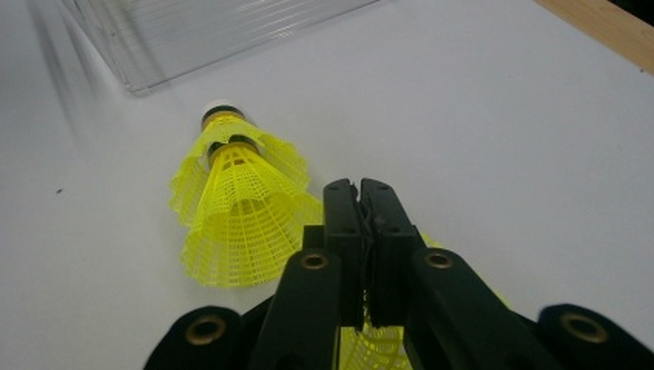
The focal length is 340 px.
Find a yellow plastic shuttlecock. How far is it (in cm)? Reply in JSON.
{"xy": [227, 205], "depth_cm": 14.2}
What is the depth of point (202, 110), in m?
0.222
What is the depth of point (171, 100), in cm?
22.6
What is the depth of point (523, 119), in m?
0.224
